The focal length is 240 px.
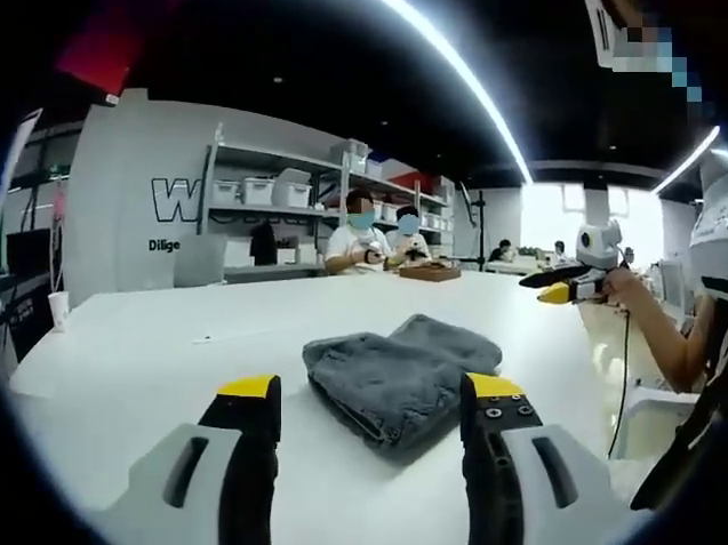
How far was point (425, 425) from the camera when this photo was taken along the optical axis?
175 millimetres

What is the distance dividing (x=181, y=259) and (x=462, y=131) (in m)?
4.071

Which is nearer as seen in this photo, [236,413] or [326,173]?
[236,413]

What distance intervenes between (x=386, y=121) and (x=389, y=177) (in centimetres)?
138.1

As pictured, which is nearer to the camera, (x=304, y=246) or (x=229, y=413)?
(x=229, y=413)

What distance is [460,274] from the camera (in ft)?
4.707

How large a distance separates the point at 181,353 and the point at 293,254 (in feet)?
7.939

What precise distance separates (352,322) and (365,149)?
288.9 cm

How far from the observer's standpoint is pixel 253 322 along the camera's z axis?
1.644 feet

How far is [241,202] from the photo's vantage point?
6.559ft

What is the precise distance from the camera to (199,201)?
2064 millimetres

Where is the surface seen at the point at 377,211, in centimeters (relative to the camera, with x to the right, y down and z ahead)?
(18.6, -82.9, 324.6)

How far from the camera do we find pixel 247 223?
8.238 feet

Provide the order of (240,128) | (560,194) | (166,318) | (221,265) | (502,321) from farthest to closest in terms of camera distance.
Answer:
(560,194)
(240,128)
(221,265)
(502,321)
(166,318)

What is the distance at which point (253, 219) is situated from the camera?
2556mm

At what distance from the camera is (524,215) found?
4770mm

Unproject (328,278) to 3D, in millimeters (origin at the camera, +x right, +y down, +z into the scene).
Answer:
(-183, 29, 1245)

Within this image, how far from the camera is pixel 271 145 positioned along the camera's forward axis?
2.567 m

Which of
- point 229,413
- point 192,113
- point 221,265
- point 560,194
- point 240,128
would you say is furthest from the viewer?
point 560,194

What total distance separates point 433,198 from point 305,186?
2.681m

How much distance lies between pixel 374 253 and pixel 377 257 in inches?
1.43

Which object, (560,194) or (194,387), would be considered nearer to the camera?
(194,387)

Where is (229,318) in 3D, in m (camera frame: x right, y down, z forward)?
(-0.326, 0.110, 0.514)
